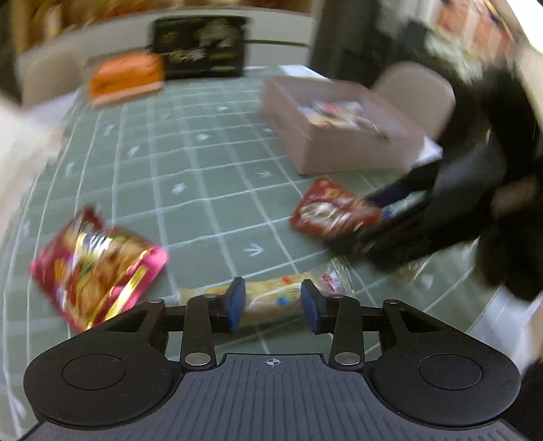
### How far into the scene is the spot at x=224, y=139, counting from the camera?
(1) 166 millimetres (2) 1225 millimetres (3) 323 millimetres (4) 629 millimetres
(3) 323 millimetres

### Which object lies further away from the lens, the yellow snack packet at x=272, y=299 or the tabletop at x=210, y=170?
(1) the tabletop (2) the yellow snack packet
(1) the tabletop

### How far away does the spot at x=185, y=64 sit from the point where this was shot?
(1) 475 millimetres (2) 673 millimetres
(1) 475 millimetres

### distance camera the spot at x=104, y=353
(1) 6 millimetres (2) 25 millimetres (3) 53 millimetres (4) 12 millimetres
(3) 53 millimetres

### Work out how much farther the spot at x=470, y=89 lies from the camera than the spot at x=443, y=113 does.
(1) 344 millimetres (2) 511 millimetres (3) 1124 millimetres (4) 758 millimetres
(2) 511 millimetres

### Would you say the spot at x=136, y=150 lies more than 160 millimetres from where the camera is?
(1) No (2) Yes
(2) Yes

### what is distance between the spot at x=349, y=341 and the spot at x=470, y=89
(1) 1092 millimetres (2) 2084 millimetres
(2) 2084 millimetres

